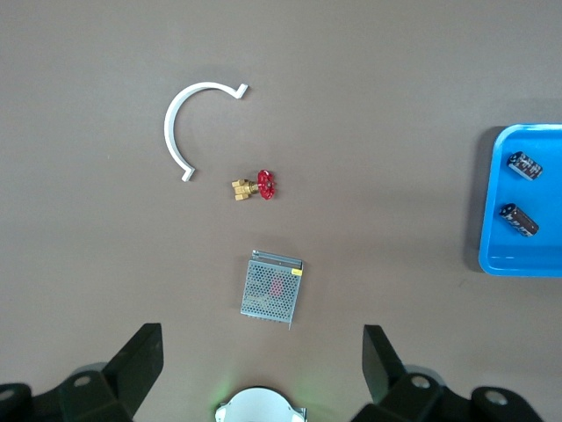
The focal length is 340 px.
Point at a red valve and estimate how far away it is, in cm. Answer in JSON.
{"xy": [266, 182], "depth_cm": 58.5}
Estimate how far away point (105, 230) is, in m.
0.663
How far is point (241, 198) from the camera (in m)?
0.610
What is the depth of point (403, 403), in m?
0.094
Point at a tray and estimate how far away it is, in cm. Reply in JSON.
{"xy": [507, 254], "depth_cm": 62.2}
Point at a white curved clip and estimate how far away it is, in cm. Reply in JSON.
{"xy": [194, 88], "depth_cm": 57.7}
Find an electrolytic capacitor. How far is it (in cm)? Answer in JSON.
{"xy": [510, 211], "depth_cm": 58.2}
